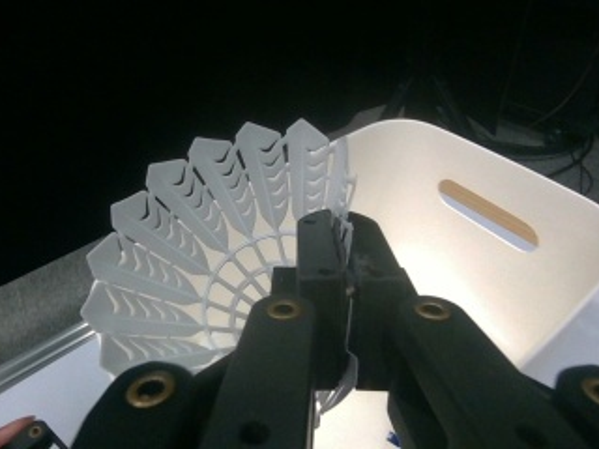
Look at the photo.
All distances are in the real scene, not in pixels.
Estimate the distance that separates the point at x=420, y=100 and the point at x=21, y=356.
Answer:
1491 millimeters
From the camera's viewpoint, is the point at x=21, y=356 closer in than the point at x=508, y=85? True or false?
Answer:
true
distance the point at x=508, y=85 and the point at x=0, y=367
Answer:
1717 millimeters
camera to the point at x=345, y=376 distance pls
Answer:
82 millimeters
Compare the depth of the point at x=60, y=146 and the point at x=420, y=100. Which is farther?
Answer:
the point at x=420, y=100
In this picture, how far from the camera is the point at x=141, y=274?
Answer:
147 millimeters
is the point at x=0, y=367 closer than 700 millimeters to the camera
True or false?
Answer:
false
